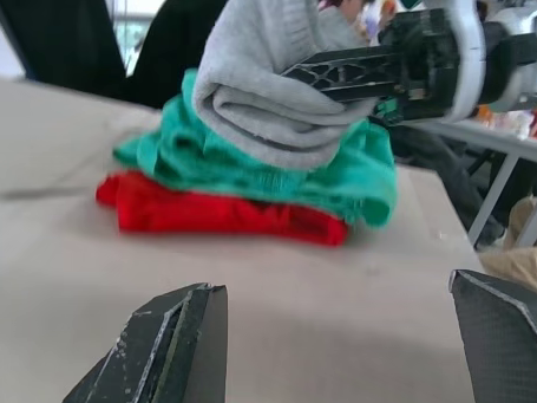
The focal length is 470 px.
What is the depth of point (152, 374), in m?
0.063
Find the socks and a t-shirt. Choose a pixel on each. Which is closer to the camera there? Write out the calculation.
Socks: at (279, 84), depth ≈ 22.6 cm
T-shirt: at (218, 212), depth ≈ 34.1 cm
Compare the depths: 22.6 < 34.1
Closer: socks
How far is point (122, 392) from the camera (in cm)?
6.1
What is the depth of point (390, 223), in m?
0.446
